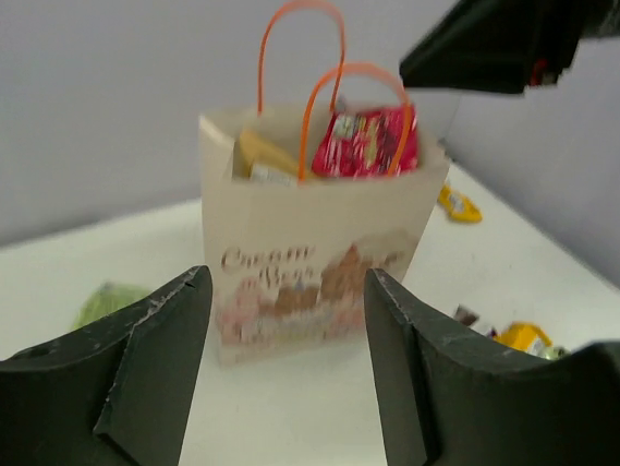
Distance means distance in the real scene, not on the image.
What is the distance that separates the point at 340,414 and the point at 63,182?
0.475 metres

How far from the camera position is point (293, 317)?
18.81 inches

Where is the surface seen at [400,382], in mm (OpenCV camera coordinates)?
(20, 33, 95)

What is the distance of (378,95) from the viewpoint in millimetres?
776

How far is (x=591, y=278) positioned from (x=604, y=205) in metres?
0.124

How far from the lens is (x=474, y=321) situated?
0.577m

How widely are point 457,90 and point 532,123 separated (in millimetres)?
572

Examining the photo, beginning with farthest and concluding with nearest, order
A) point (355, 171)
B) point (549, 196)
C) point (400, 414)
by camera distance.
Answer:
1. point (549, 196)
2. point (355, 171)
3. point (400, 414)

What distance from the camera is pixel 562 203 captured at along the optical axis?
0.771m

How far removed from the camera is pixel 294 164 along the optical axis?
431mm

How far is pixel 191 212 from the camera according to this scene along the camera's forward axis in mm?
682

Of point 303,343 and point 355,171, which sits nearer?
point 355,171

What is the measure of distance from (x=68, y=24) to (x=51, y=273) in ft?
1.025

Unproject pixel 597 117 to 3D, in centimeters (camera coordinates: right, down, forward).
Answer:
(46.2, -18.6, 68.8)

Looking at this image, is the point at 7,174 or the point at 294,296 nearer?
the point at 294,296

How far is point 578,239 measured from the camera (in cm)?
76.1

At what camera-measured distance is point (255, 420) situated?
0.464 metres

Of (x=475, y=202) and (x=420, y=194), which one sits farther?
(x=475, y=202)

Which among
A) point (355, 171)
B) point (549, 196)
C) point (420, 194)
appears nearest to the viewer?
point (420, 194)

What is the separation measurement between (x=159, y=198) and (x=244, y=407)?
0.369m

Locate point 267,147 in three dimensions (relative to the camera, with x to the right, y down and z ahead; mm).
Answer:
(-43, -85, 428)

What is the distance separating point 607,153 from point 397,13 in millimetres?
405

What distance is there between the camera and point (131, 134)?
0.587 meters
